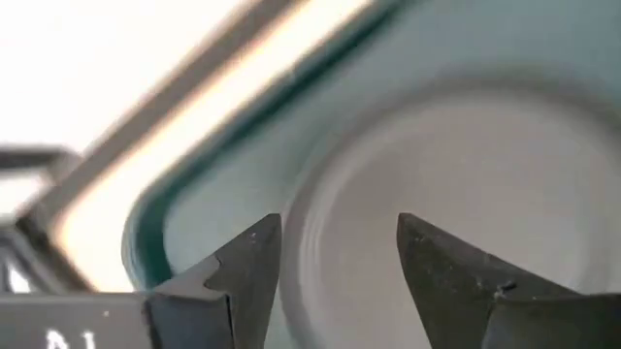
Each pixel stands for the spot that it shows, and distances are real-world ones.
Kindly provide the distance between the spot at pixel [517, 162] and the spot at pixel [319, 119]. Roughly 0.140 m.
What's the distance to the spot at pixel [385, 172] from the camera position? Roughly 0.223 m.
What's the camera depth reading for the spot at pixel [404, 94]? Roughly 0.213 m.
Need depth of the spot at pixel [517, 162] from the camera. Roughly 0.215 m.
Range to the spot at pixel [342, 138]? Roughly 0.218 m.
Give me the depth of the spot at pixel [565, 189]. Roughly 0.209 m.
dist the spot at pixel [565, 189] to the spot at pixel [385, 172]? Roughly 0.120 m.
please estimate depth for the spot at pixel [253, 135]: Roughly 0.211 m.
